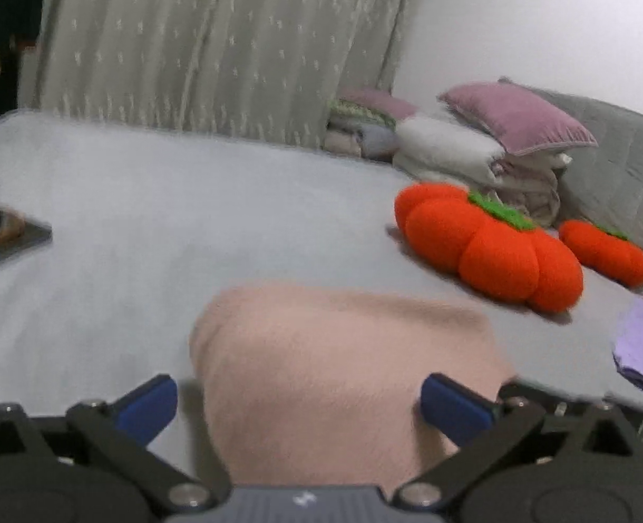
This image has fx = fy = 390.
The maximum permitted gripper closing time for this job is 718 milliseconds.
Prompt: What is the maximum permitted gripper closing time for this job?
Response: The maximum permitted gripper closing time is 718 milliseconds.

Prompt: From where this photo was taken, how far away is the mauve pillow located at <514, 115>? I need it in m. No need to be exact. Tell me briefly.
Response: The distance between the lens and the mauve pillow located at <514, 115> is 1.2 meters.

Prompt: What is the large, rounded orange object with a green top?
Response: A pumpkin-shaped cushion

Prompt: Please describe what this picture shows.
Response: A gripper with blue pads faces a folded pink cloth item on a grey surface, with orange pumpkin-shaped cushions, pillows and folded bedding behind it and a patterned curtain in the background.

